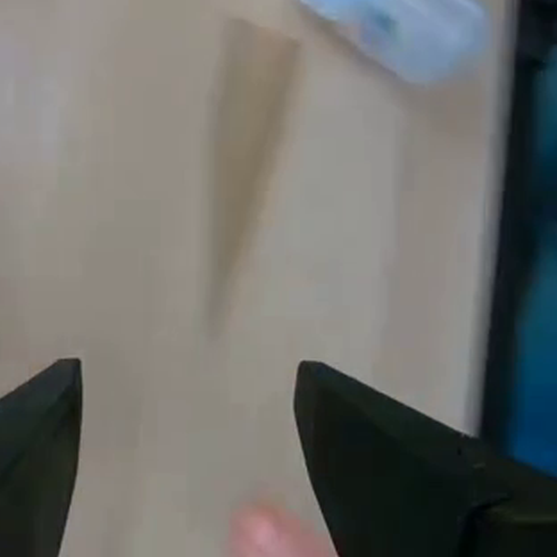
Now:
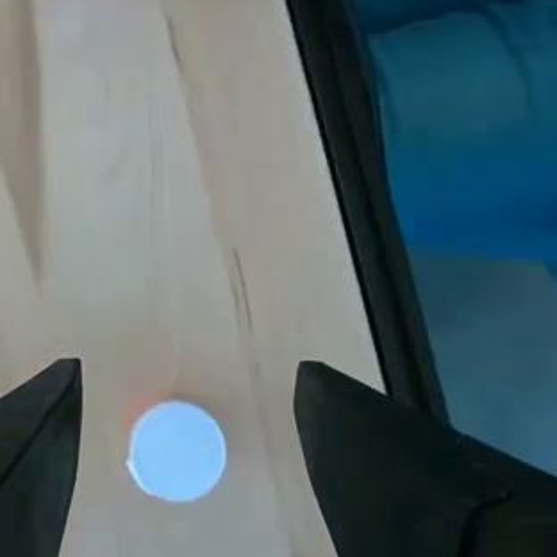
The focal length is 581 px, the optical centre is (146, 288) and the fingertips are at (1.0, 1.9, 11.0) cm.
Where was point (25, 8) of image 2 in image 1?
[291, 53]
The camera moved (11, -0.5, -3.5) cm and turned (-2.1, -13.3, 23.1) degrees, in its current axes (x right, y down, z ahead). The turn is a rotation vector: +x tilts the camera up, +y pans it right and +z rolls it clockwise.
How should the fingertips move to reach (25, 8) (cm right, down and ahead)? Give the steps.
In image 1: (291, 53)
Lens distortion: small
Corrected for the turn = (291, 53) rotated by (2.1, 13.3, -23.1) degrees = (323, -59)
Shift in x = 323 - 25 = 298 px
Pixels from centre = 323 - 146 = 177 px
Depth = (focal length * move right - pixels from centre * move ahead) / shift = (581 * 11 - 177 * (-3.5)) / 298 = (6391 - (-619.5)) / 298 = 7010.5 / 298 = 23.5 cm
Right of the camera: about -4.9 cm
Down from the camera: about -11.5 cm
Offset = (right, down, depth) - fingertips = (-4.9, -11.5, 23.5) - (1.0, 1.9, 11.0) = (-5.9, -13.4, 12.5) cm
Is that point where the fingertips would close? no
